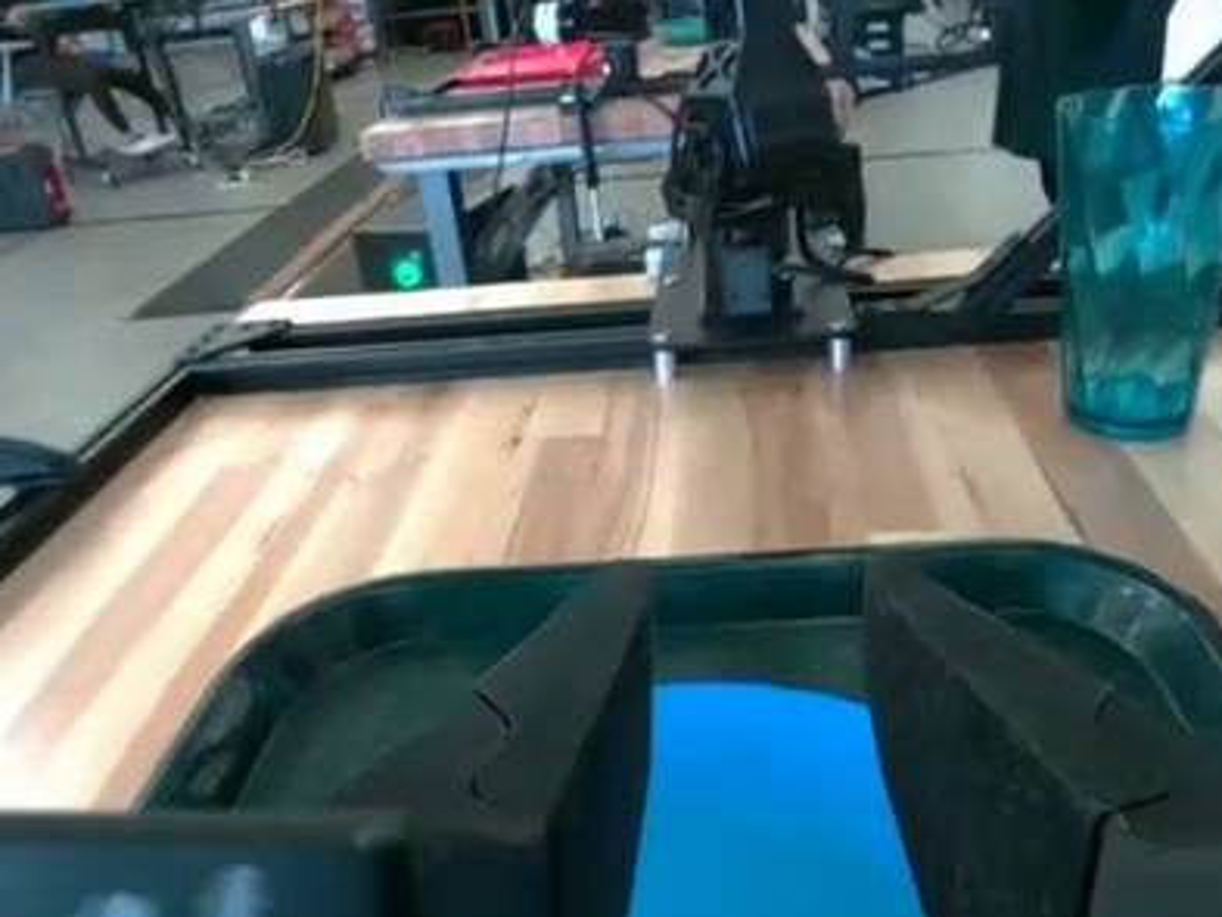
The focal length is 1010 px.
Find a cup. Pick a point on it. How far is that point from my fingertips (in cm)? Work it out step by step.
Where the fingertips would meet: pixel (771, 613), depth ≈ 11.0 cm
Cup: pixel (1158, 144), depth ≈ 44.1 cm
Forward = object depth - fingertip depth = 44.1 - 11.0 = 33.1 cm
Right of the fingertips ≈ 20.1 cm
Down from the fingertips ≈ -14.8 cm
Straight-line distance = √(forward² + right² + down²) = √(33.1² + 20.1² + (-14.8)²) = 41.5 cm
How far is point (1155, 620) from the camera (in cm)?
35.7
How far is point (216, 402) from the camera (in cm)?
64.7
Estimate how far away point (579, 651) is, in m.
0.082
